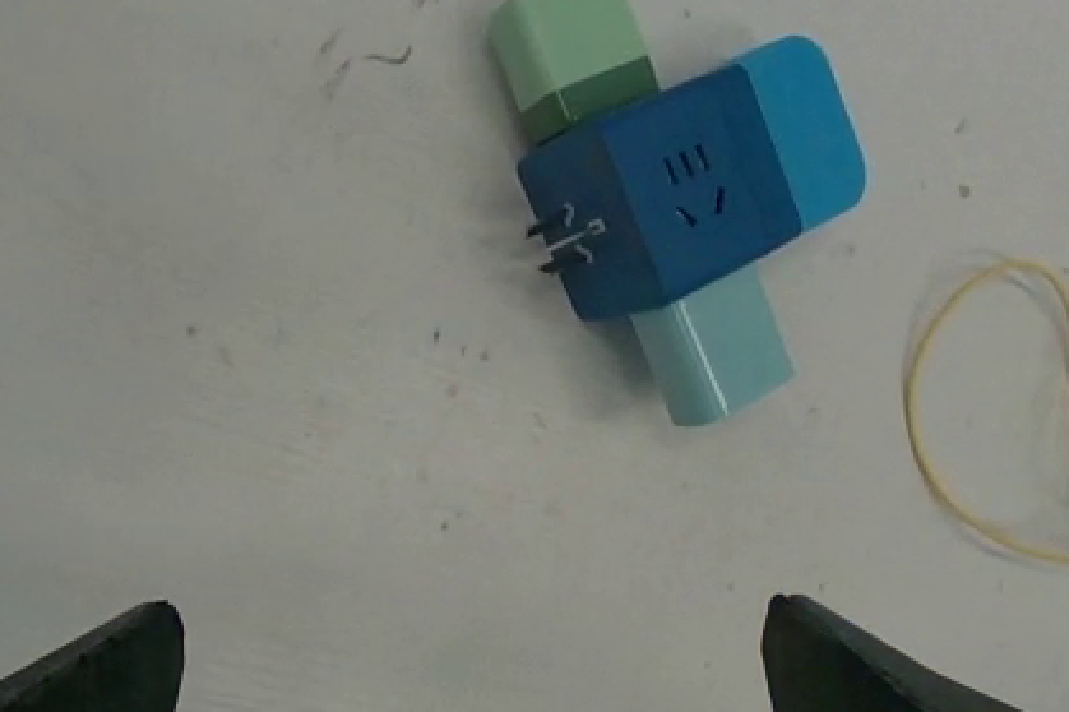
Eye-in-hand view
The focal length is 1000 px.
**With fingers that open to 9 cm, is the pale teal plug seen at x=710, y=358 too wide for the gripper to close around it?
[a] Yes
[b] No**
[b] No

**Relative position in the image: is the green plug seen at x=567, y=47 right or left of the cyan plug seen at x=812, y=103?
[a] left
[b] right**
[a] left

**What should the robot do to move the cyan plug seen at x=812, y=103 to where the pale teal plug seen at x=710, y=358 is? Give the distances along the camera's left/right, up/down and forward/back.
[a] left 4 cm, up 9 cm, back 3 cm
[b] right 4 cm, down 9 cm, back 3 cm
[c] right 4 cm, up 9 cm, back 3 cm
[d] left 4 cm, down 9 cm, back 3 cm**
[d] left 4 cm, down 9 cm, back 3 cm

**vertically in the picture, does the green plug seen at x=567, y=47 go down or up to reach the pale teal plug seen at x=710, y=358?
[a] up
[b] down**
[b] down

